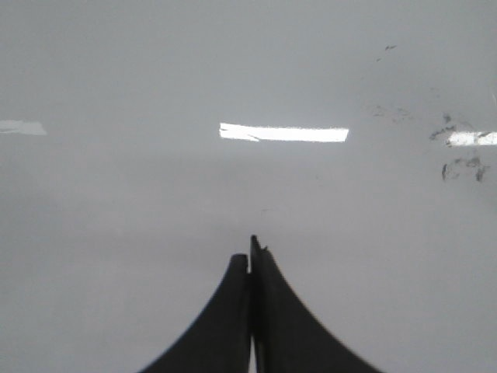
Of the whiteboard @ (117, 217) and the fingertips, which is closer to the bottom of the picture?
The fingertips are nearer the bottom of the picture than the whiteboard @ (117, 217).

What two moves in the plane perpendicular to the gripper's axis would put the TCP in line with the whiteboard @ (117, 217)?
The sideways and vertical offset from the gripper's axis to the whiteboard @ (117, 217) is 0.118 meters left and 0.082 meters down.

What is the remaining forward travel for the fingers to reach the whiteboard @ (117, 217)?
Along the gripper's pointing direction, the whiteboard @ (117, 217) lies ahead of the fingertips by 0.207 meters.

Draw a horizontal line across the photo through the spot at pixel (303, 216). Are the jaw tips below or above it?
In the photo, the jaw tips are below the spot at pixel (303, 216).

